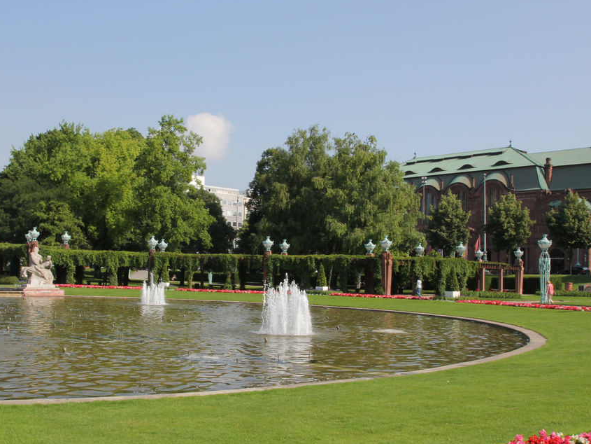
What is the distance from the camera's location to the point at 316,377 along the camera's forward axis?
11766 mm

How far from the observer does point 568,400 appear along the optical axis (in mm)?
9023

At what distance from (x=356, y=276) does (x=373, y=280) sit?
267 centimetres

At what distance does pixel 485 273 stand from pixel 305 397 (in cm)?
5625

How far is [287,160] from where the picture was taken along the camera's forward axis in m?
58.3

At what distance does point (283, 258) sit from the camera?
1935 inches

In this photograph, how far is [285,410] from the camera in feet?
26.4

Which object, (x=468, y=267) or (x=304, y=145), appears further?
(x=304, y=145)

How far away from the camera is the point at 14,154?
69848 millimetres

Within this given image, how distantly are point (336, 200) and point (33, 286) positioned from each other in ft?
84.2

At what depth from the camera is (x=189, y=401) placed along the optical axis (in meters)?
8.55

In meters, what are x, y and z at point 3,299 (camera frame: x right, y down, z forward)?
(-14.32, 3.79, 32.55)

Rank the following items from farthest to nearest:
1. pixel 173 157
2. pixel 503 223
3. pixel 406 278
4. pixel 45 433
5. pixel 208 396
pixel 503 223
pixel 173 157
pixel 406 278
pixel 208 396
pixel 45 433

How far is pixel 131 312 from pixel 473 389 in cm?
1837

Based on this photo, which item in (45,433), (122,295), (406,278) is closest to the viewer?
(45,433)

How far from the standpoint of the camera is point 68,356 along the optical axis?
1359 cm

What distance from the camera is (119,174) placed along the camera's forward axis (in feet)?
186

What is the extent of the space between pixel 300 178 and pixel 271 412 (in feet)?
164

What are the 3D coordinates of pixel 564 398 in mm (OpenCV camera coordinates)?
(3554, 2336, 9108)

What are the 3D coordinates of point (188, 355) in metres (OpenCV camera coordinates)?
(-2.25, 2.80, 14.07)

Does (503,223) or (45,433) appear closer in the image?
(45,433)

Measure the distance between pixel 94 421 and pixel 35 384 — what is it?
375 centimetres

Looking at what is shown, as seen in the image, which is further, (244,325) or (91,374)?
(244,325)
